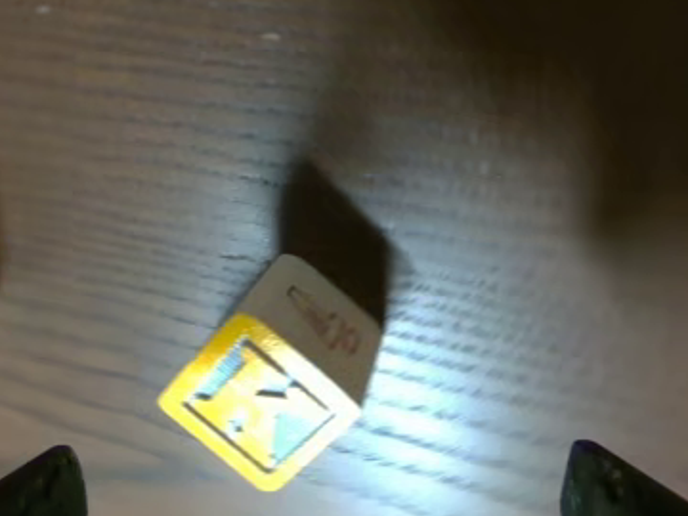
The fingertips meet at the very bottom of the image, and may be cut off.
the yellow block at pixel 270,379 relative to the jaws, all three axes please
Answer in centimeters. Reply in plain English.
To land the fingertips on the yellow block at pixel 270,379, translate the gripper 1 cm left, 1 cm up and 2 cm forward.
